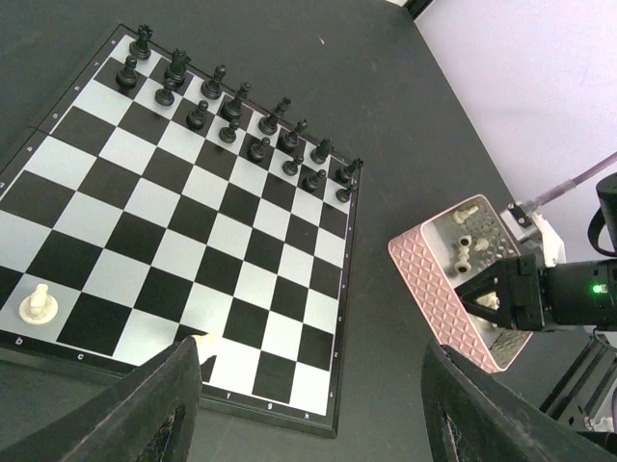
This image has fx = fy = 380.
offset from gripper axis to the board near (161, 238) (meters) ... left by 0.11 and down by 0.05
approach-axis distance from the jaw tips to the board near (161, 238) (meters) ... 0.17
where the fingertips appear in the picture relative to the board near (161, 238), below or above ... below
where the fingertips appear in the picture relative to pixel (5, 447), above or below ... above
